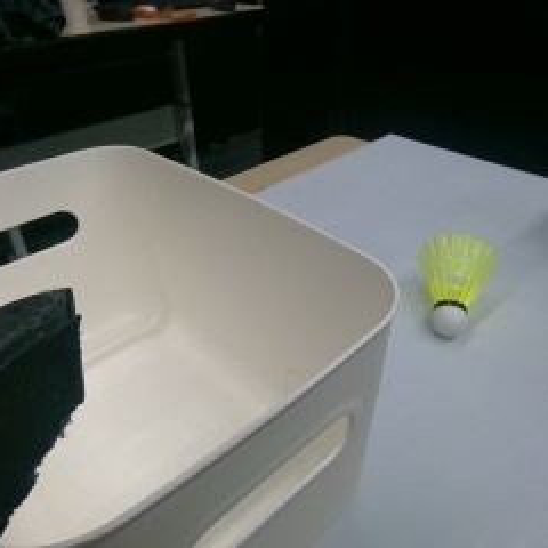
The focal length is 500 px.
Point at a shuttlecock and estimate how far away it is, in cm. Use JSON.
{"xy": [457, 256], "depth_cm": 41.2}
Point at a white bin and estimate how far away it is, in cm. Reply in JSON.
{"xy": [236, 309], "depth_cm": 33.3}
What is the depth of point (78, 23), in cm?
119.5
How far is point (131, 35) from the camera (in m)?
1.151
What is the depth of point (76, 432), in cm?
32.5
